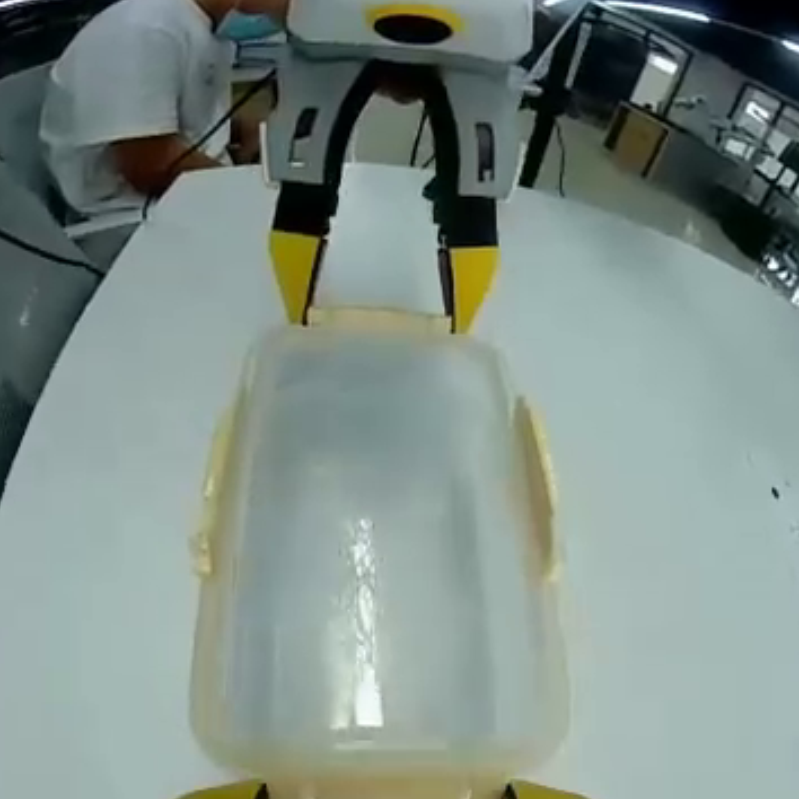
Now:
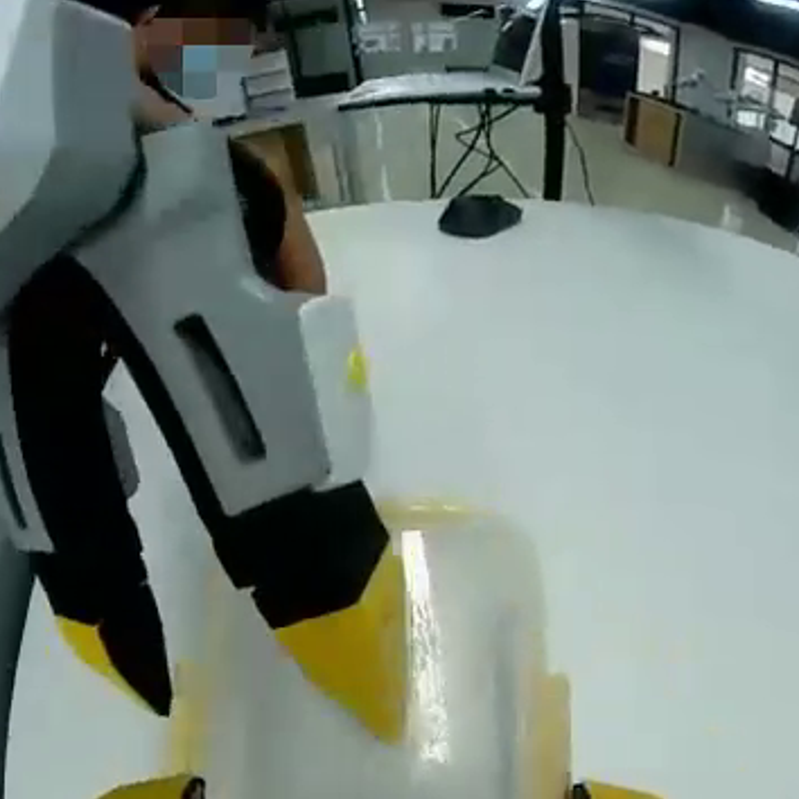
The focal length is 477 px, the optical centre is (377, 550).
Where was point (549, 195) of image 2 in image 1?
[523, 181]
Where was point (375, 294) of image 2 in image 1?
[368, 237]
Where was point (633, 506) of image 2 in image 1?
[574, 430]
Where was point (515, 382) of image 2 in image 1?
[484, 324]
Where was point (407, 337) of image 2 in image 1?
[395, 275]
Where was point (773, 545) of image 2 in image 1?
[689, 482]
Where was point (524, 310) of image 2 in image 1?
hidden
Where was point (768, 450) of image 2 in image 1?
[691, 413]
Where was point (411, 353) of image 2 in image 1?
[398, 288]
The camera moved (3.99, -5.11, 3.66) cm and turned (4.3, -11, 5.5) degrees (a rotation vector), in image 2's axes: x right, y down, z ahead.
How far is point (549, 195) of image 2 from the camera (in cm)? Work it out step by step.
Match in image 1: (523, 181)
Lens distortion: too large to triangulate
Depth by eye ≈ 64.5 cm
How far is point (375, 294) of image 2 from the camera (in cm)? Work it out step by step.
Match in image 1: (368, 237)
Lens distortion: too large to triangulate
Depth by eye ≈ 35.5 cm
